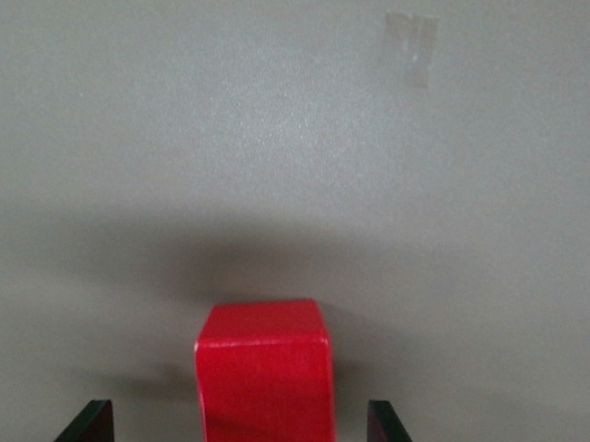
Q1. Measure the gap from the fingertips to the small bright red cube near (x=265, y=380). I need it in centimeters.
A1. 2.0 cm.

